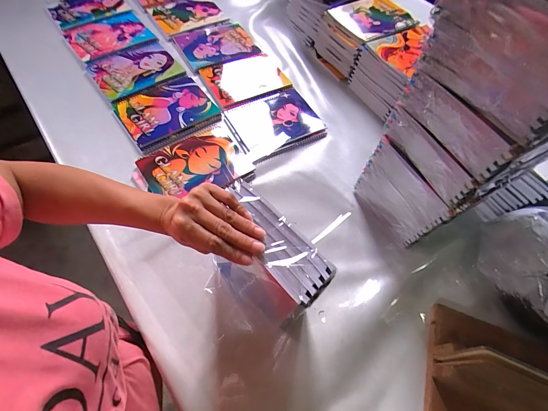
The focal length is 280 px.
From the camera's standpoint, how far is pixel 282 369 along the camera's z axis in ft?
1.381

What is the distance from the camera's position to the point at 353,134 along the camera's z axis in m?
0.640

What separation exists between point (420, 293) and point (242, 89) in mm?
693

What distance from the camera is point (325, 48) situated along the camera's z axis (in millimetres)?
743

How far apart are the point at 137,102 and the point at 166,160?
182 millimetres

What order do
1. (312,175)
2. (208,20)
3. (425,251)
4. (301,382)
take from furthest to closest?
(208,20) → (312,175) → (425,251) → (301,382)

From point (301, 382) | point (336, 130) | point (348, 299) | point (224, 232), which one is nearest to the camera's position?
point (224, 232)

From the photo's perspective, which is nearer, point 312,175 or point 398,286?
point 398,286

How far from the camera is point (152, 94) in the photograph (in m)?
0.645

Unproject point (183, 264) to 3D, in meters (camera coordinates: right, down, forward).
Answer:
(-0.158, 0.103, 0.487)

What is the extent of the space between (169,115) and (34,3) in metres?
0.572

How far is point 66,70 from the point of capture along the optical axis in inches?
26.97

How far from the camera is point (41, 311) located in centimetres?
20.2

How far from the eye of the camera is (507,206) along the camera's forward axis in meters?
0.542

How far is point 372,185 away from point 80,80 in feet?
2.340

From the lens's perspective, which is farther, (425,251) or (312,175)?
(312,175)

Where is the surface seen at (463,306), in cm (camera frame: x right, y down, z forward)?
(31.9, 17.1, 47.3)

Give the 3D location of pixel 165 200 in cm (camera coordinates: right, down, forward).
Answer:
(-13.2, -0.6, 34.1)

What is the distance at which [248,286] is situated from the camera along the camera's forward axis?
463 millimetres

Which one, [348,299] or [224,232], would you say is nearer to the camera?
[224,232]

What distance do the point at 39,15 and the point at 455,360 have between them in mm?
1202

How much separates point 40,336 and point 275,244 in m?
0.203

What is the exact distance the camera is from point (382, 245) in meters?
0.536
